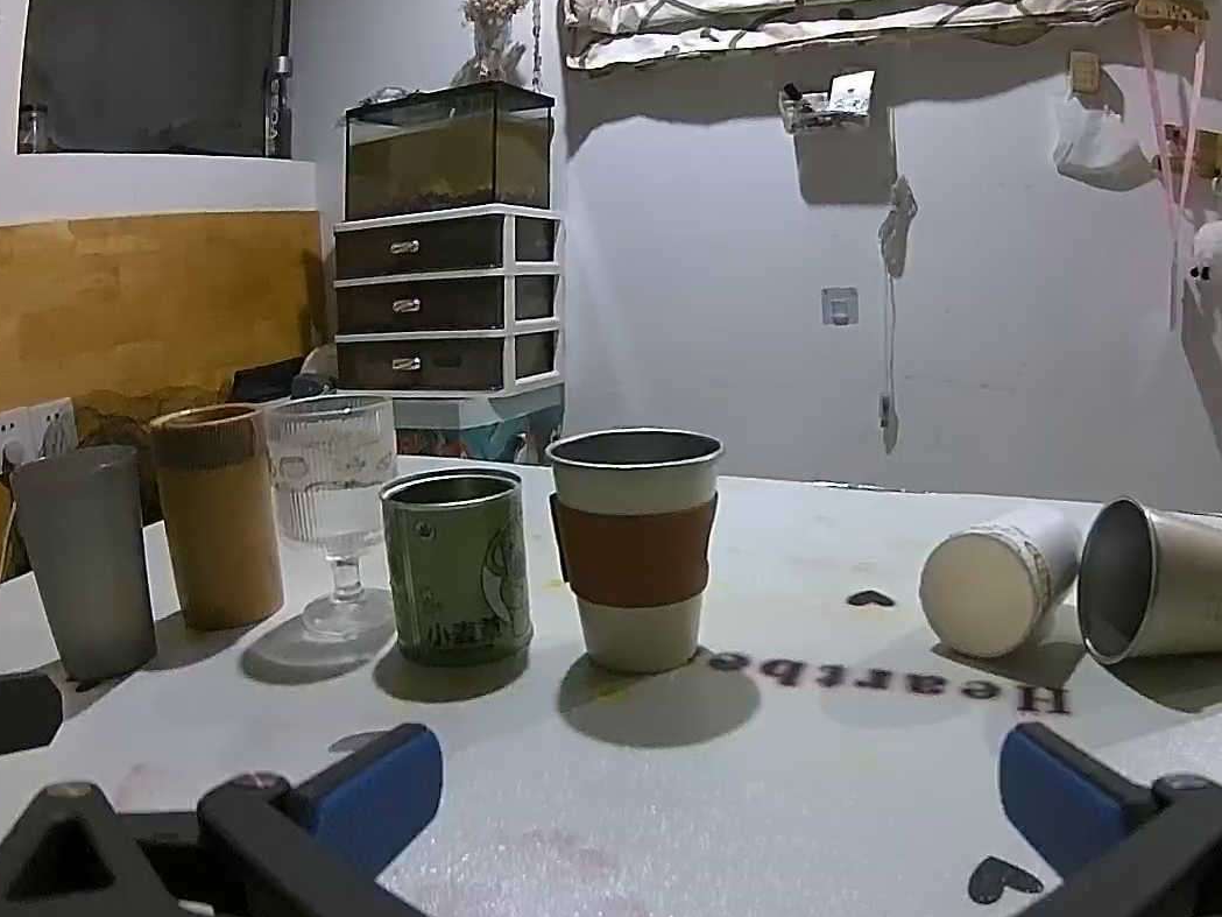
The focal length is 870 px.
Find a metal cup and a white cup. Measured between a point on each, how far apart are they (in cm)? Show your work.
Metal cup: pixel (453, 524), depth ≈ 38.7 cm
White cup: pixel (641, 478), depth ≈ 36.8 cm
Offset in the image plane ≈ 9.2 cm
Depth offset = 38.7 - 36.8 = 1.9 cm
Distance = √(offset in the image plane² + depth offset²) = √(9.2² + 1.9²) = 9.4 cm
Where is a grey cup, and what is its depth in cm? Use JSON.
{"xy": [78, 503], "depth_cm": 33.8}
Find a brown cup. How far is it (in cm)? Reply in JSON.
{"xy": [207, 451], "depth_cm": 40.6}
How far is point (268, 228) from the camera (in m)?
1.375
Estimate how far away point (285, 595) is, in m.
0.484
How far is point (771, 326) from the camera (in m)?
1.313
